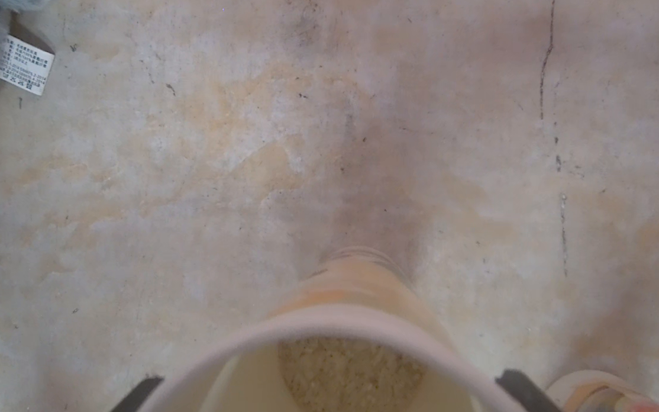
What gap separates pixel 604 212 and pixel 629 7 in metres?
0.104

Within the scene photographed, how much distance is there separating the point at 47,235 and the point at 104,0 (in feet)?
0.462

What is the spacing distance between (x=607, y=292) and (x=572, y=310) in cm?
2.0

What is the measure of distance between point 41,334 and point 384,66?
0.263 m

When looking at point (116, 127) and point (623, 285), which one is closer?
point (623, 285)

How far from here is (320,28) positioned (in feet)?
0.744

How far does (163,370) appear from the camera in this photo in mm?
248

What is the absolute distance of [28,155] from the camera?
0.249m

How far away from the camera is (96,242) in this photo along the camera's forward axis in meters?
0.247

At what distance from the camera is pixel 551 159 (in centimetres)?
21.9

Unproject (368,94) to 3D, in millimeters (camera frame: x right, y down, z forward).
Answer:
(23, -60, 226)

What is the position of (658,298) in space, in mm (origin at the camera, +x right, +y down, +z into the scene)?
(177, 46, 218)

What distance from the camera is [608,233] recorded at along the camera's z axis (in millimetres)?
218

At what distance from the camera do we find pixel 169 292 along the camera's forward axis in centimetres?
24.5

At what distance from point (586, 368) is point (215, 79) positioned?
0.853ft

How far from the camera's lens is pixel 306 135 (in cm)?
23.1

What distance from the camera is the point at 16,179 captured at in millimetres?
250

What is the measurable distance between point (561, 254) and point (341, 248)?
0.121m

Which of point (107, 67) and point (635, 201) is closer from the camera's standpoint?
point (635, 201)

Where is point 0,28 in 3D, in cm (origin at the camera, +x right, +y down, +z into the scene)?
(-19.2, -9.7, 22.5)

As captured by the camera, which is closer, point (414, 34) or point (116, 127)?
point (414, 34)
